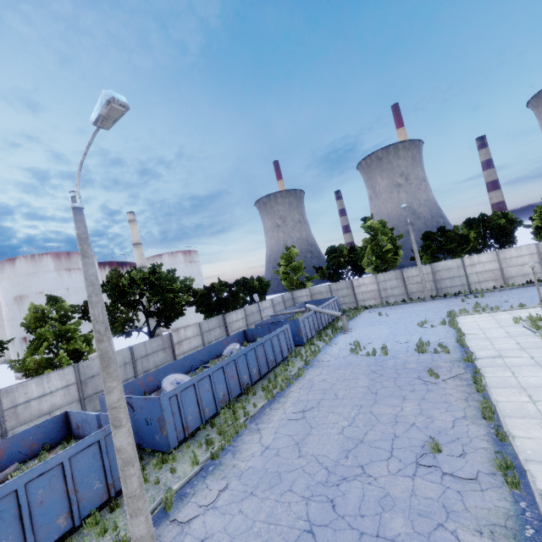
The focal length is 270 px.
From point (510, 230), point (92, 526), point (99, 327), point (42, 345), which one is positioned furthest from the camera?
point (510, 230)

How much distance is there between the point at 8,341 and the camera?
13383 millimetres

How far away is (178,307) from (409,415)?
67.7 feet

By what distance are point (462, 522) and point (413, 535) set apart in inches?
41.4

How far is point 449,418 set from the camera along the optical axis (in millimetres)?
8930

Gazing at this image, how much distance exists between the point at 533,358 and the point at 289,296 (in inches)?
1062

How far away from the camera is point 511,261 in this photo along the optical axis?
86.3 feet

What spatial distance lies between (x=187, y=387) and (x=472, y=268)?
97.2 ft

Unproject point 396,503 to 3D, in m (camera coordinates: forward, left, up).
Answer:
(6.33, -2.94, -5.43)

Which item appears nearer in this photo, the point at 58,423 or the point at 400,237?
the point at 58,423

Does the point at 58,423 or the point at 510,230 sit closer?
the point at 58,423

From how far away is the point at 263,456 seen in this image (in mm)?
9188

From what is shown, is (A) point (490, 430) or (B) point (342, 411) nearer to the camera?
(A) point (490, 430)

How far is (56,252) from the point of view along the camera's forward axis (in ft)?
134

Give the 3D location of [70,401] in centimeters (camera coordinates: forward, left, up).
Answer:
(1388, 1026, -670)

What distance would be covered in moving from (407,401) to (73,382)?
632 inches

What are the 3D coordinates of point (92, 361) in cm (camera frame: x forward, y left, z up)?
(1499, 986, -499)

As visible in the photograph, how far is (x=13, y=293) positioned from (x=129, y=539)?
150 ft

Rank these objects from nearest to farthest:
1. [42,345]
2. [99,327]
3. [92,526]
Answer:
[99,327] → [92,526] → [42,345]

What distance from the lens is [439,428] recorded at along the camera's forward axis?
28.2 feet

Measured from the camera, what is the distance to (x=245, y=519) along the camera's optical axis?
22.4 ft

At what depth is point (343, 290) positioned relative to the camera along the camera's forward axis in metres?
34.4

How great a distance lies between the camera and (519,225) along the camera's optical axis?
97.7 feet
